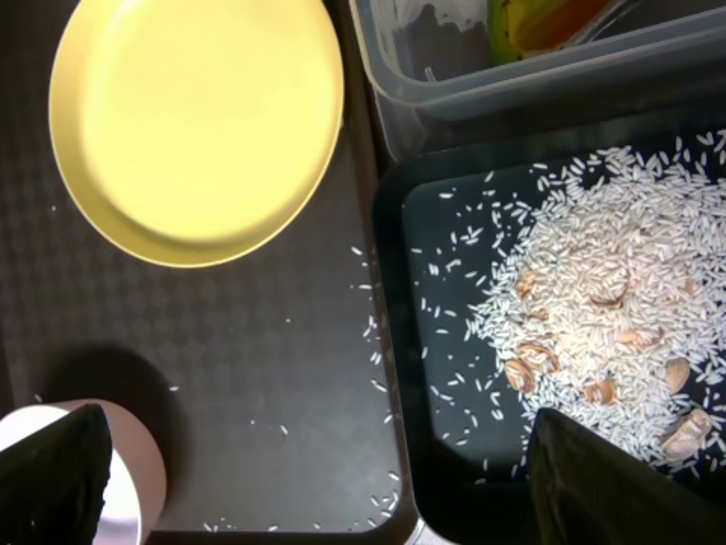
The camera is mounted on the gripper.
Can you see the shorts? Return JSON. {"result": false}
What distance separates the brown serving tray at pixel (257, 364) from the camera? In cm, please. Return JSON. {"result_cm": 29.1}
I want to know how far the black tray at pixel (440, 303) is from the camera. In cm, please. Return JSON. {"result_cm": 26.9}
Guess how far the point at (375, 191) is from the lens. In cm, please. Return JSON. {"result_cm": 25.3}
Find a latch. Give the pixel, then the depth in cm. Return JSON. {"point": null, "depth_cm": null}
